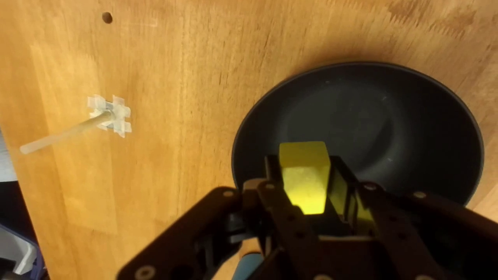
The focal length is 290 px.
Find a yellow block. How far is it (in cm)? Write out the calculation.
Location: (303, 156)
Edge pixels: (303, 142), (307, 213)
Span in pixels = √((307 - 303)² + (213 - 142)²) = 71 px
True span ≈ 4.1 cm
Distance = focal length · true span / span in pixels = 290 · 4.1 / 71 = 16.7 cm
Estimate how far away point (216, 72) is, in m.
0.26
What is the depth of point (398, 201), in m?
0.12
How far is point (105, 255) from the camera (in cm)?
45.0
